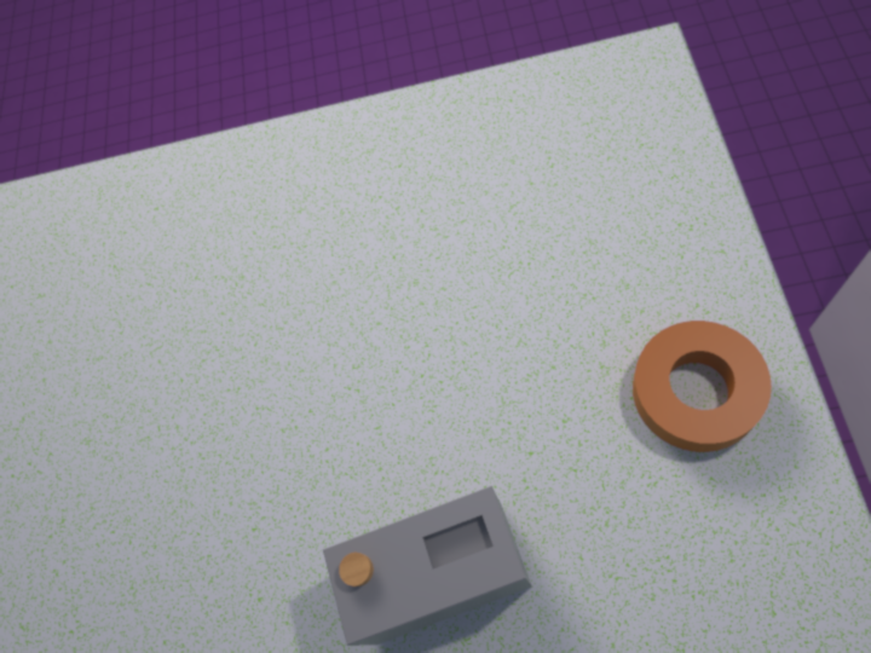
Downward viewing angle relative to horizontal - 65°
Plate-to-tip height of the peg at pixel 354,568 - 0.6 cm
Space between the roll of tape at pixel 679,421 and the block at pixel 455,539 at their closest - 8.7 cm
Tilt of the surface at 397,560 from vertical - 90°
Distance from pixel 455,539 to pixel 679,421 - 12.8 cm
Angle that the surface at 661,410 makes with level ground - 0°
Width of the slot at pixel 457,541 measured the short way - 1.5 cm
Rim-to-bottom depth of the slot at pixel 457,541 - 0.6 cm
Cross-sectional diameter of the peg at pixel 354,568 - 1.4 cm
